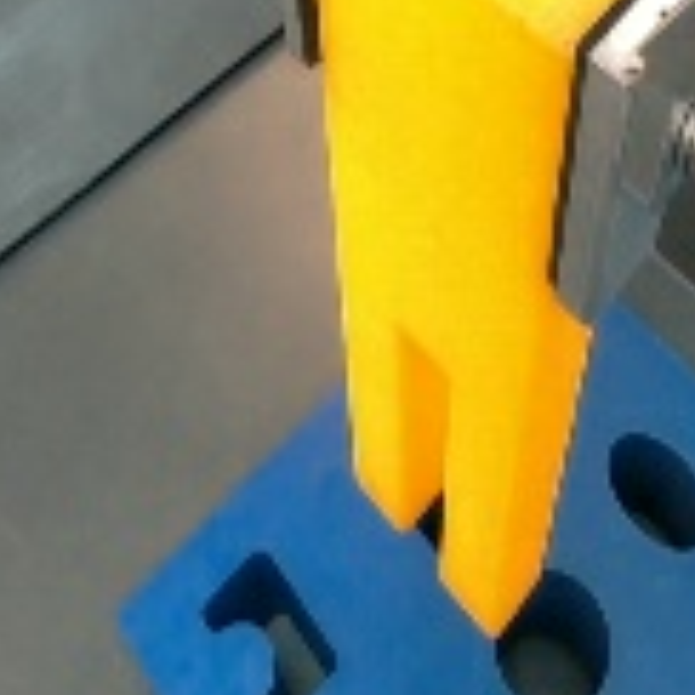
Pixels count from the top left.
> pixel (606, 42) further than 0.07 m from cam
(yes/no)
yes
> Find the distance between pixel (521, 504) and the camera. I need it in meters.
about 0.190 m
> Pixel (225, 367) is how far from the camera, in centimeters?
about 45.9 cm
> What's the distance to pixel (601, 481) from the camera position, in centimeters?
about 35.3 cm
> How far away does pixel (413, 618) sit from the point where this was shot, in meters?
about 0.338 m
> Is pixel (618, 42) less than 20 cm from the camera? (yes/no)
yes
